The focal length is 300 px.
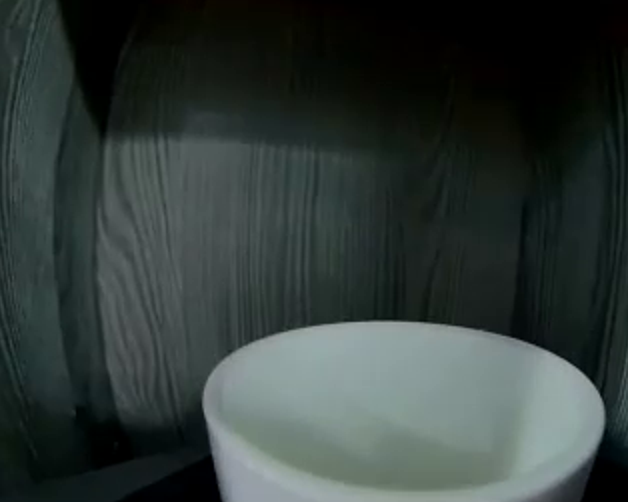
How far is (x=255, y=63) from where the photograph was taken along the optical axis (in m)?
0.14

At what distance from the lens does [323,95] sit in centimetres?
14.8

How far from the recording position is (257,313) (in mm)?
147

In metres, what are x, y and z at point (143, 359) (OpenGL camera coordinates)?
(-0.087, -0.051, -0.140)

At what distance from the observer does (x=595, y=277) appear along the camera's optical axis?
11.3 cm

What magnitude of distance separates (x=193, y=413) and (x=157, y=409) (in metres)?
0.02

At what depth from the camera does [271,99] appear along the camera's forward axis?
0.14 m

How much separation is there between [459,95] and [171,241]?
17.5cm

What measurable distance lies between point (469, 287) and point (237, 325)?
0.435 feet

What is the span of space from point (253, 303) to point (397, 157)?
10.5 cm

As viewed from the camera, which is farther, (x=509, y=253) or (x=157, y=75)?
(x=509, y=253)

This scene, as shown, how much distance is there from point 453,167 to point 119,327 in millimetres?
194

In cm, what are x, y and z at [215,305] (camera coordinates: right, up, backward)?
(-4.8, -2.5, -14.5)

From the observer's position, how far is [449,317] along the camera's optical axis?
0.534ft

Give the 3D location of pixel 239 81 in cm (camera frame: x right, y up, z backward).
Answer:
(-3.8, 8.3, -14.3)

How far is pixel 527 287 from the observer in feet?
0.53

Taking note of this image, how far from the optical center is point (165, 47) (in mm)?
137

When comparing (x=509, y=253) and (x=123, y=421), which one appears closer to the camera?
(x=123, y=421)

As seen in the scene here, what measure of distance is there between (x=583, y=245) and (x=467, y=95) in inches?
4.41

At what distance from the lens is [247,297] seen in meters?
0.15
